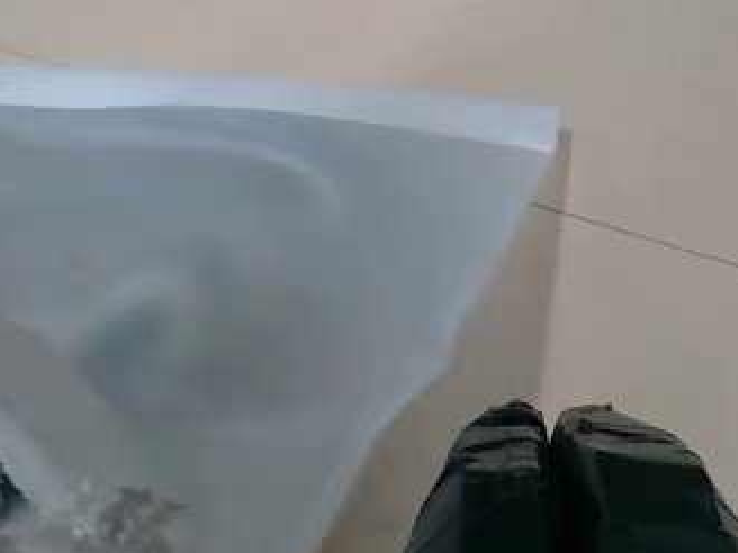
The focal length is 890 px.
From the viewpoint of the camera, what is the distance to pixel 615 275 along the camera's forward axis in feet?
0.77

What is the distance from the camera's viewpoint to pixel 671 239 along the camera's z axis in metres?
0.24

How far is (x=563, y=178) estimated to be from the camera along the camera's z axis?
26.3 cm

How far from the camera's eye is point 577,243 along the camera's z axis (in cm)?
24.2
